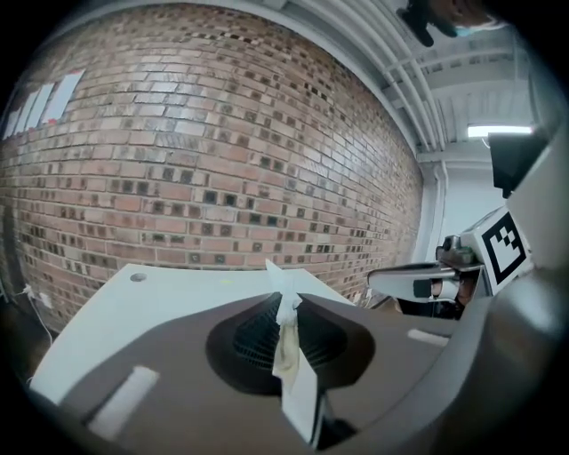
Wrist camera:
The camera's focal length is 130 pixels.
From the lens, the white tissue at column 287, row 309 is about 0.10 meters away.
The distance from the camera to the surface at column 328, row 204 is 0.72 meters.
The extra depth of the surface at column 408, row 199 over the surface at column 248, row 321 is 1.40 meters.
The distance from the camera to the surface at column 307, row 219 comes out to 0.67 meters.
In terms of distance to the camera, between the surface at column 260, row 155 and the surface at column 401, row 153 the larger belongs to the surface at column 401, row 153.
